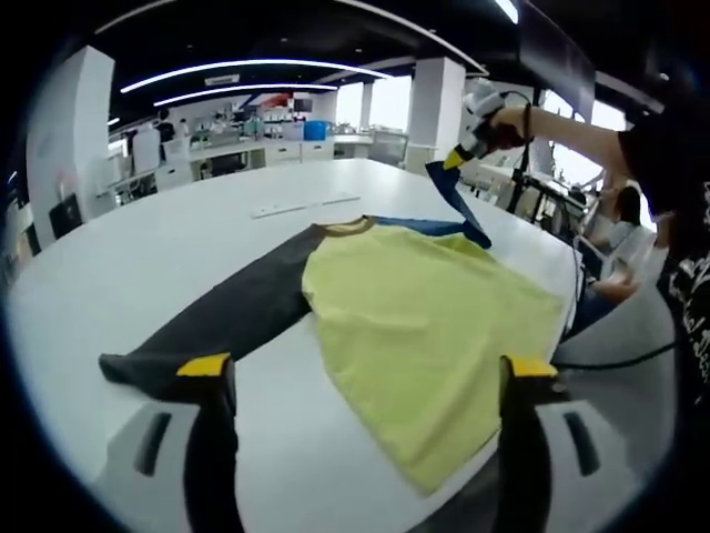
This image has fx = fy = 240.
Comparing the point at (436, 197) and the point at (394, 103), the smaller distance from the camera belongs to the point at (436, 197).
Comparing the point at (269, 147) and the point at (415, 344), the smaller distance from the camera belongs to the point at (415, 344).
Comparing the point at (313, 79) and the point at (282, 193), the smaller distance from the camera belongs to the point at (282, 193).
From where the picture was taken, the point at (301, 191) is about 668 millimetres away.
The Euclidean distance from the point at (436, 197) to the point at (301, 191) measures 433 millimetres.
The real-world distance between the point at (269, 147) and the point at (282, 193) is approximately 1877 millimetres.
